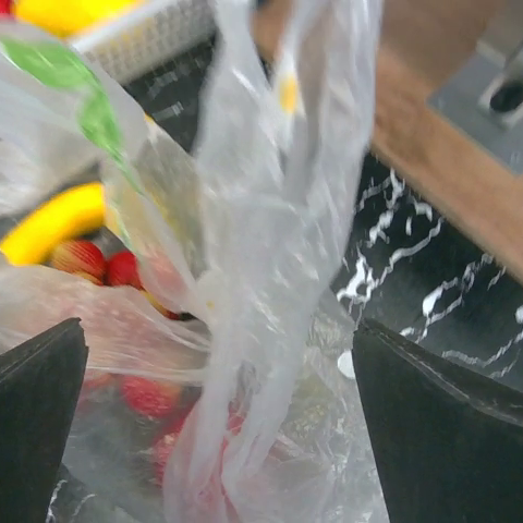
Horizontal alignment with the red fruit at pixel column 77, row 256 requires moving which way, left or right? I'm going with left.
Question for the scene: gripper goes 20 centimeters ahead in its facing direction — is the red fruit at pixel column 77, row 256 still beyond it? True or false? False
